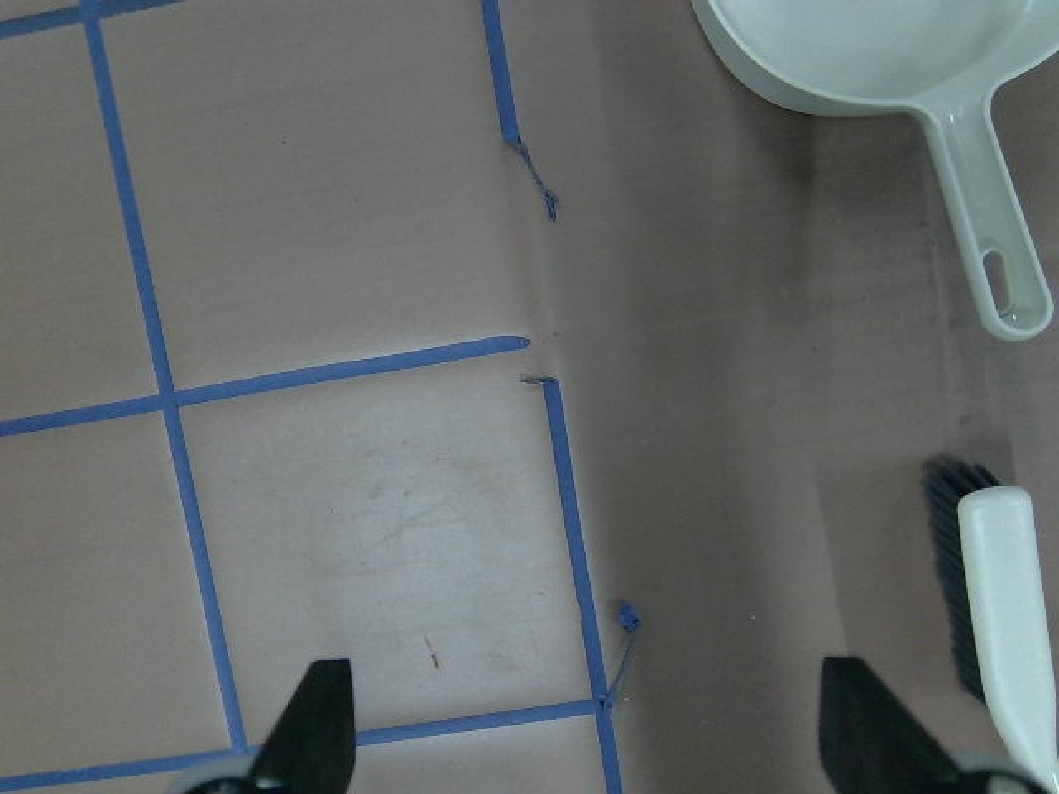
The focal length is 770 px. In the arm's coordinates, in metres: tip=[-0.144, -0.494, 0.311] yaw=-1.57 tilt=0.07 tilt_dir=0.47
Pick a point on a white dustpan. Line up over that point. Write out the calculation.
White dustpan: pixel (929, 58)
Spot straight below the gripper: (575, 466)
Offset right in the picture ≈ 0.212 m
Offset up in the picture ≈ 0.238 m
Picture right, in the arm's axes = (cos(yaw), sin(yaw)) = (cos(-1.57), sin(-1.57)) = (0.001, -1.000)
Picture up, in the arm's axes = (-sin(yaw), cos(yaw)) = (1.000, 0.001)
Move = offset right × picture right + offset up × picture up = 0.212 × (0.001, -1.000) + 0.238 × (1.000, 0.001) = (0.238, -0.212) m
Target = tip + move = (-0.144, -0.494) + (0.238, -0.212) = (0.094, -0.706) m
Length of the move = √(0.238² + (-0.212)²) = 0.319 m
Lined up to begin with (within 0.02 m)? 0.319 ≥ 0.02, so no
